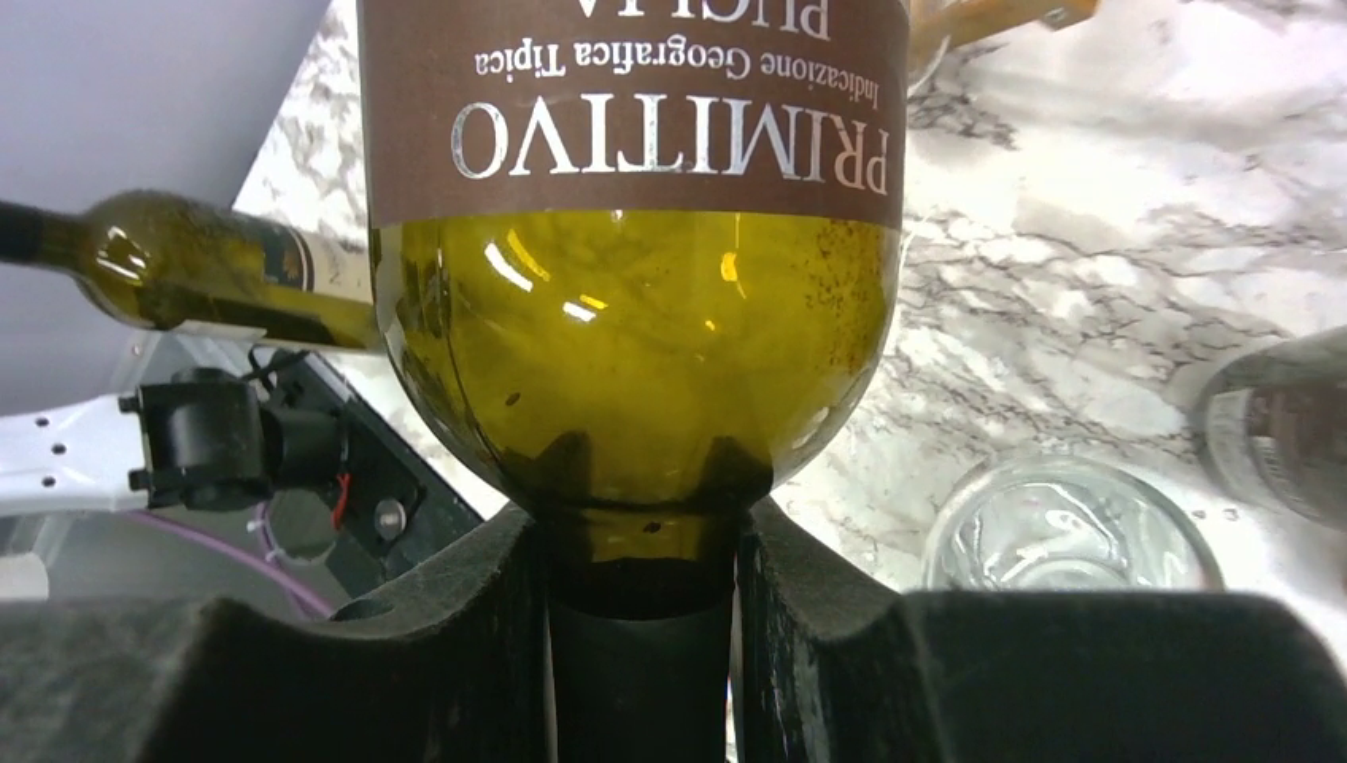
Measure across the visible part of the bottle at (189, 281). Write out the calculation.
Real size ≈ 6.9 cm
Edge pixels: (184, 331), (199, 202)
Apparent size = √((199 - 184)² + (331 - 202)²) = 130 px
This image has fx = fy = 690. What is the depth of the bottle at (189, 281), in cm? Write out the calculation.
Distance = focal length · real size / apparent size = 690 · 6.9 / 130 = 36.6 cm
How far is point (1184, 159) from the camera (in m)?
0.333
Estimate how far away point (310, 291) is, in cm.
40.8
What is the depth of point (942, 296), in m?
0.375
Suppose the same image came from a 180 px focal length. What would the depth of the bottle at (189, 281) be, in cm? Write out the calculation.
Distance = focal length · real size / apparent size = 180 · 6.9 / 130 = 9.6 cm
